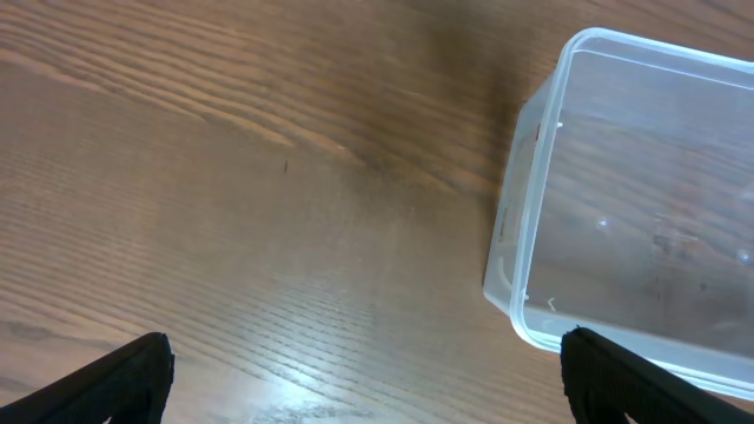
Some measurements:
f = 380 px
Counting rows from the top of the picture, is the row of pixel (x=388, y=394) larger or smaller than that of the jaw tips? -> Larger
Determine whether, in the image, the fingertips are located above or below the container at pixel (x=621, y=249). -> Below
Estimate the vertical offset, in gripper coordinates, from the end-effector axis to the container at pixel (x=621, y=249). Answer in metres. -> Down 0.089 m
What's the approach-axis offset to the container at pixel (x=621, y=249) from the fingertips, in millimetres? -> 193 mm
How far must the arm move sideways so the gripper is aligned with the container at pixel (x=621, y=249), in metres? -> Right 0.196 m
